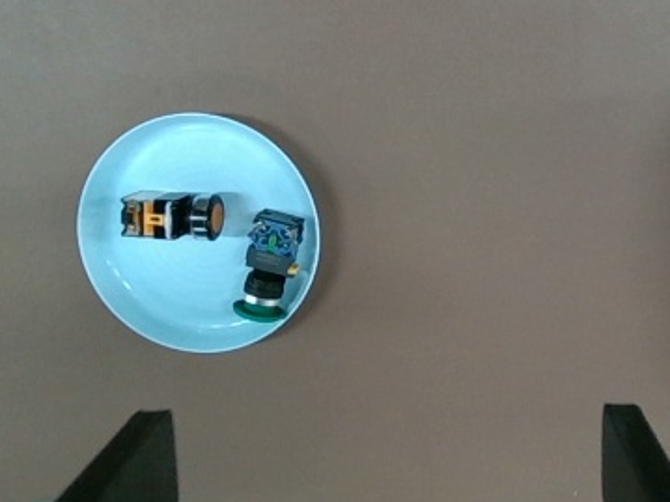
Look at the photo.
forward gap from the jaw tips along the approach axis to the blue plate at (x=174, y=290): 0.392 m.
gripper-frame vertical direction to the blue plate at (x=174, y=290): Down.
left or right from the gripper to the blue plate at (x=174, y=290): Left.
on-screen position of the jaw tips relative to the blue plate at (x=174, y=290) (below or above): Below.
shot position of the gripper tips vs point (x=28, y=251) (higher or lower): Lower.
